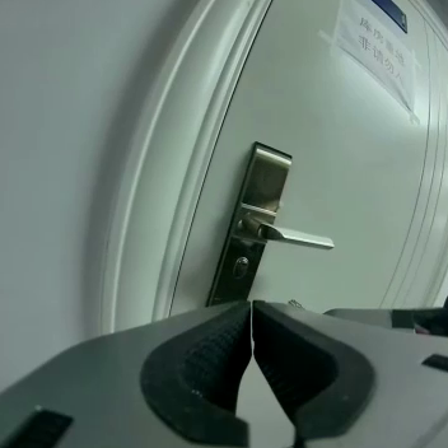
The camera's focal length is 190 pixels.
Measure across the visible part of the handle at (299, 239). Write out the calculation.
Actual span ≈ 14.8 cm
Edges: (242, 222), (331, 249)
Span in the image = √((331 − 242)² + (249 − 222)²) = 93 px
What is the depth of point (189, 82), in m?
0.239
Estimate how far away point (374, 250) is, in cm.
41.6
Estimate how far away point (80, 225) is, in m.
0.237
